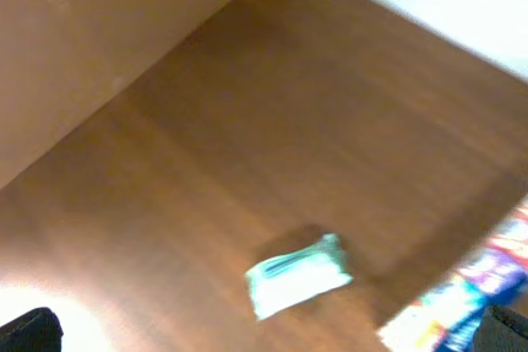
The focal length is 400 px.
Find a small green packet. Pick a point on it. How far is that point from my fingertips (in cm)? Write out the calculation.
Where the fingertips would meet: pixel (279, 330), depth ≈ 9.5 cm
Small green packet: pixel (292, 277), depth ≈ 46.0 cm
Forward = object depth - fingertip depth = 46.0 - 9.5 = 36.5 cm
Right of the fingertips ≈ 1.0 cm
Down from the fingertips ≈ 6.9 cm
Total distance = sqrt(forward^2 + right^2 + down^2) = sqrt(36.5^2 + 1.0^2 + 6.9^2) = 37.2 cm
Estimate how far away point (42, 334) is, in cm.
8.6
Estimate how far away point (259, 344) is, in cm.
47.3
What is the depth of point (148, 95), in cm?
64.2
